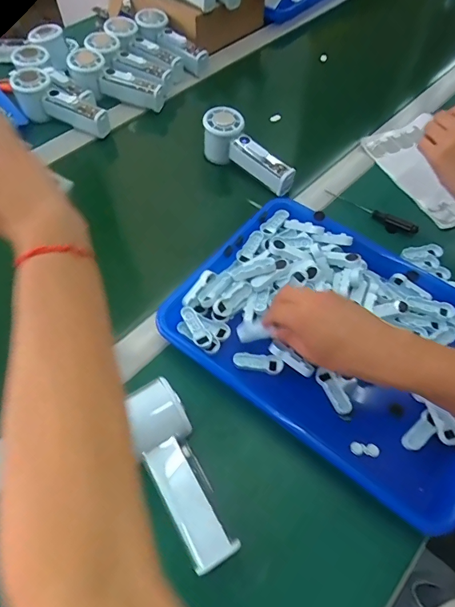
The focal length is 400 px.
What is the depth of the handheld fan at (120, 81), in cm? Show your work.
Endpoints: (66, 58), (162, 108)
Real size ≈ 17.1 cm
Size in pixels = √((162 - 66)² + (108 - 58)²) = 108 px
Distance from the camera = focal length · real size / size in pixels = 400 · 17.1 / 108 = 63.3 cm
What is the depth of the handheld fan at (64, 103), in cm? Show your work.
Endpoints: (10, 86), (107, 112)
Real size ≈ 15.1 cm
Size in pixels = √((107 - 10)² + (112 - 86)²) = 100 px
Distance from the camera = focal length · real size / size in pixels = 400 · 15.1 / 100 = 60.4 cm
